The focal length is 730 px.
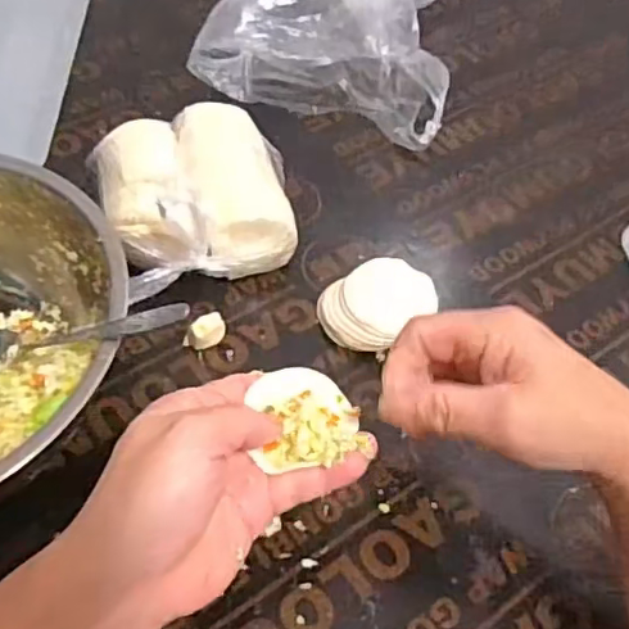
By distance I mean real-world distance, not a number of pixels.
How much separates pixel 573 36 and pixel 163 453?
0.640 metres

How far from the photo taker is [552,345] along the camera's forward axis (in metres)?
0.325

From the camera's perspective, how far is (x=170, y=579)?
28.3 centimetres

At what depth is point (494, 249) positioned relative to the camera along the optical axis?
553 millimetres

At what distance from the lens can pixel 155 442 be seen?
292mm

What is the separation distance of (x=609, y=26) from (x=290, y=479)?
2.077 feet

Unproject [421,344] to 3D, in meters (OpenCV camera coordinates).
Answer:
(0.051, 0.014, 0.350)

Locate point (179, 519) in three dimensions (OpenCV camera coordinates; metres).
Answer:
(-0.053, 0.080, 0.284)

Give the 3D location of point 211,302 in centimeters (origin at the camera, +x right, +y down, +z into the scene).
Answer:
(-7.2, -0.9, 50.5)

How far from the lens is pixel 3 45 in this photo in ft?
2.241

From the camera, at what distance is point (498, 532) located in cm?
42.1

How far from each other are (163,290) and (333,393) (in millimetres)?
172

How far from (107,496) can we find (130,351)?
203mm

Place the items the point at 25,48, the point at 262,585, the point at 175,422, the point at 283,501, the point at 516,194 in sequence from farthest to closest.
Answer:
the point at 25,48
the point at 516,194
the point at 262,585
the point at 283,501
the point at 175,422

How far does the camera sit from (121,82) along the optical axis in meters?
0.638

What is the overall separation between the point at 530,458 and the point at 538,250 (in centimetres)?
27.0

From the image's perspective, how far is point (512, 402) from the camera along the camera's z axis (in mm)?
319

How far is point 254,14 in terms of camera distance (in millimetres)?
601

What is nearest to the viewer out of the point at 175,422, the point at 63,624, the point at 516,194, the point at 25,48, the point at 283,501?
the point at 63,624

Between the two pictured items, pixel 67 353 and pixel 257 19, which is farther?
pixel 257 19

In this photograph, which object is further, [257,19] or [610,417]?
[257,19]

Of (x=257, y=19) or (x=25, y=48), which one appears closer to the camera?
(x=257, y=19)

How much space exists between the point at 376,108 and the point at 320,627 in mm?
431
